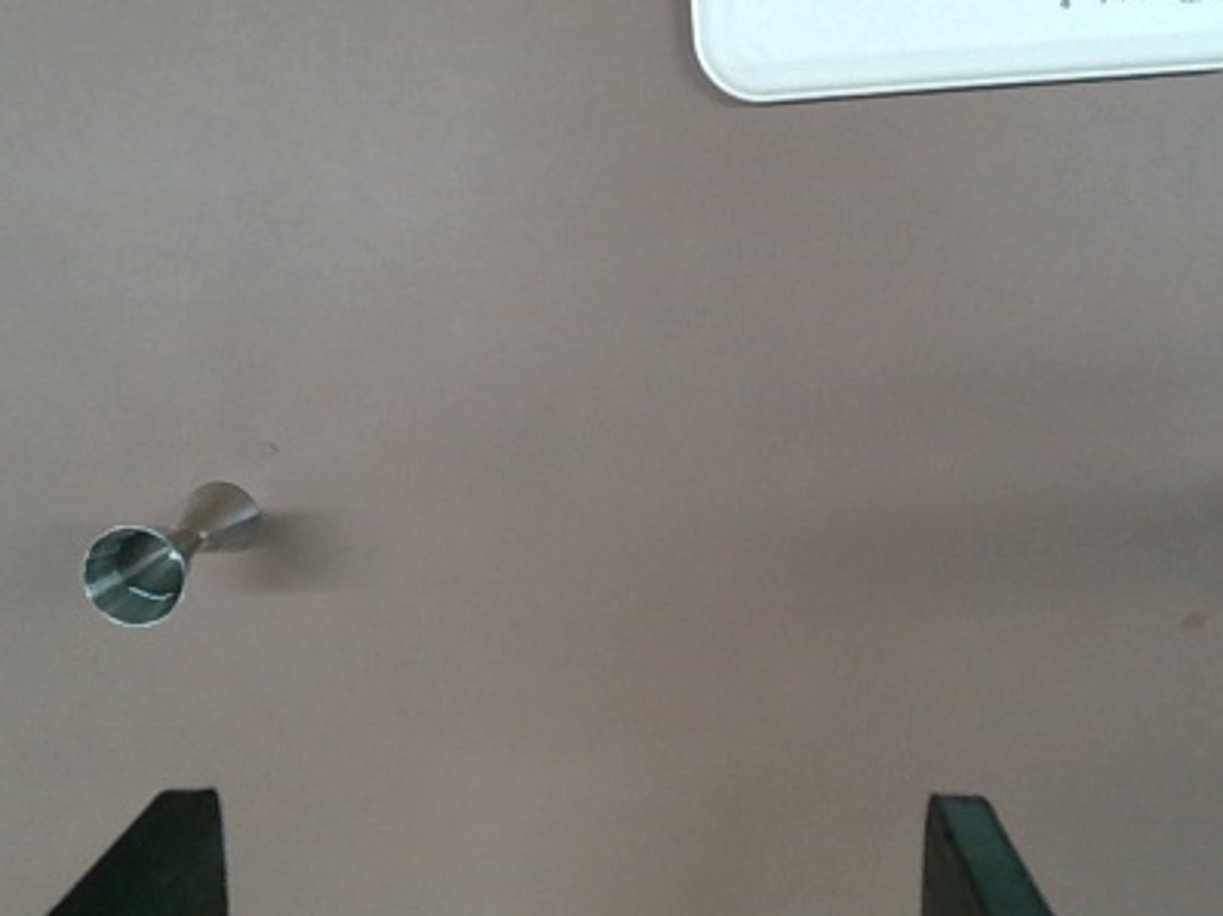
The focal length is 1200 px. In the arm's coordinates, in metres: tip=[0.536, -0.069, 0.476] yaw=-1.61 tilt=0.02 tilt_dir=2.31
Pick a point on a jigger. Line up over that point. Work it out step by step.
Jigger: at (136, 564)
Where the gripper would land: (641, 442)
Offset right in the picture ≈ -0.234 m
Offset up in the picture ≈ -0.040 m
Picture right, in the arm's axes = (cos(yaw), sin(yaw)) = (cos(-1.61), sin(-1.61)) = (-0.039, -0.999)
Picture up, in the arm's axes = (-sin(yaw), cos(yaw)) = (0.999, -0.039)
Move = offset right · picture right + offset up · picture up = -0.234 · (-0.039, -0.999) + (-0.040) · (0.999, -0.039) = (-0.031, 0.235) m
New position = tip + move = (0.536, -0.069) + (-0.031, 0.235) = (0.505, 0.166) m
Distance to move = √((-0.031)² + 0.235²) = 0.237 m
Lined up already (within 0.02 m)? 0.237 ≥ 0.02, so no
